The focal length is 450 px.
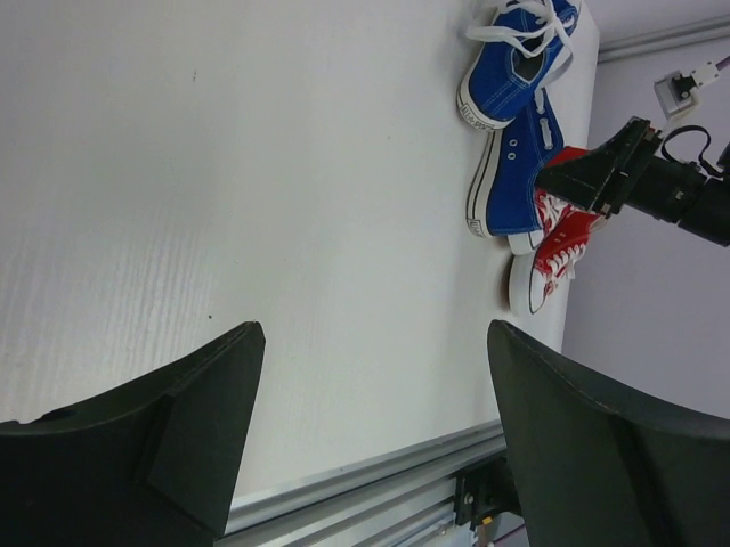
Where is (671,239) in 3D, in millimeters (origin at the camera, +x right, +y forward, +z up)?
(531, 780, 61)

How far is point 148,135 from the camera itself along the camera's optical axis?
250mm

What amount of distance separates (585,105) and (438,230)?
53.0 cm

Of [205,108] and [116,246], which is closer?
[116,246]

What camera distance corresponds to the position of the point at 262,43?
299 mm

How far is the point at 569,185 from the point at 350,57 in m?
0.269

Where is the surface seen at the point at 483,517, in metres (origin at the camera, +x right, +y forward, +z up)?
(0.150, 0.592, -0.327)

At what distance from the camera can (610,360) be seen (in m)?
0.821

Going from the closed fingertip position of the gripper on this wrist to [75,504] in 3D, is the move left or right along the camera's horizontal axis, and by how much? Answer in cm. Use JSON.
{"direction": "left", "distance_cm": 4.1}

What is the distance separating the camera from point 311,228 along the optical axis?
0.347m

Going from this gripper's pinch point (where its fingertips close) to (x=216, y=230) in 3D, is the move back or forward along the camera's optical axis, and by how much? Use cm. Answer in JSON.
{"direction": "forward", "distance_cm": 13.7}

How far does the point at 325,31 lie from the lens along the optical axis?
33.8 cm

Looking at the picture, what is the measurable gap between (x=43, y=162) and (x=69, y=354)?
0.098 metres

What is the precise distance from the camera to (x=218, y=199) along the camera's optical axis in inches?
11.23

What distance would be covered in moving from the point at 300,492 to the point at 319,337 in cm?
12.9

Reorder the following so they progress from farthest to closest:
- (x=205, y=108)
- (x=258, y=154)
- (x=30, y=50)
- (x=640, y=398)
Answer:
(x=258, y=154) > (x=205, y=108) > (x=30, y=50) > (x=640, y=398)

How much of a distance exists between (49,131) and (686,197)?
50.9cm

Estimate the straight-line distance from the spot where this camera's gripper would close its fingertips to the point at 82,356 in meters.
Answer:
0.179

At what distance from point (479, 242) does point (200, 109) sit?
0.373m

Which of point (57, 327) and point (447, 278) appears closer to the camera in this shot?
point (57, 327)

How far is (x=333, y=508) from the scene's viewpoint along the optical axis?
1.290ft

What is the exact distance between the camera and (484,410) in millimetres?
602

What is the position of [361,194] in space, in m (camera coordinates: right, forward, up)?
(-0.009, 0.384, 0.069)

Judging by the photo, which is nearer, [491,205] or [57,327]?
[57,327]

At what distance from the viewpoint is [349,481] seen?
40.7cm

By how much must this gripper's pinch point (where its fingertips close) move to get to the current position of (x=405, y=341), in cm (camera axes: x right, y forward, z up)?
(3.4, 30.3, -4.9)

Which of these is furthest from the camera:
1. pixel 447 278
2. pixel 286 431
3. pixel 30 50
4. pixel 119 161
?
pixel 447 278
